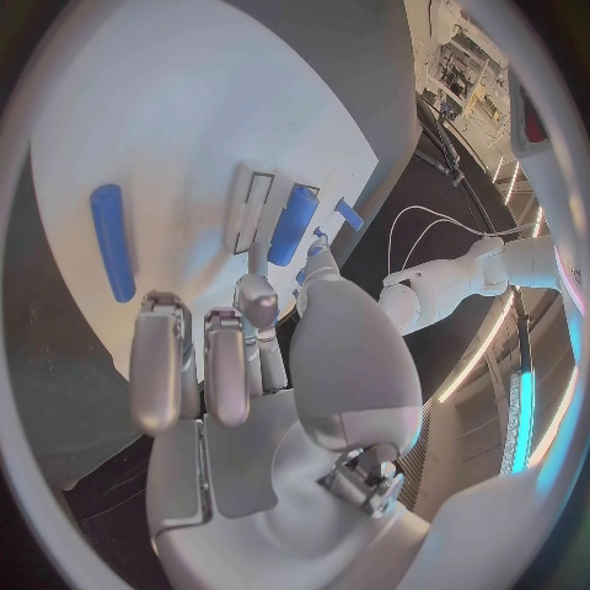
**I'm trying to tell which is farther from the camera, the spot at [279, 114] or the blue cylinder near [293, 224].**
the blue cylinder near [293, 224]

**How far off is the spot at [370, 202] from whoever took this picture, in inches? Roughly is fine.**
approximately 15 in

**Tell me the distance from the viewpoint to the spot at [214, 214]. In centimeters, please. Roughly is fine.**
approximately 10 cm

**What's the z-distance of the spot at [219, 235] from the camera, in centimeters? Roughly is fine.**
approximately 11 cm

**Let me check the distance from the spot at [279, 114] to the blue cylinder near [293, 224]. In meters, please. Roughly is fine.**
approximately 0.07 m

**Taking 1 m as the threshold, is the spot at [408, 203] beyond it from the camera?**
no

